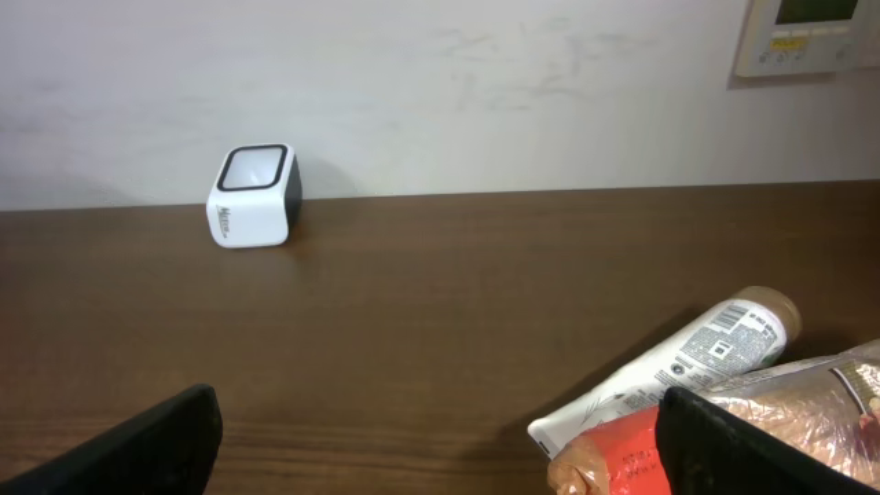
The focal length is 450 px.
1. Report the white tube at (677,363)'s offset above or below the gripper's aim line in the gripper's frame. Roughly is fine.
Down 4 inches.
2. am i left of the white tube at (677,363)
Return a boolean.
True
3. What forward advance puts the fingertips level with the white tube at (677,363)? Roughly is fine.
6 inches.
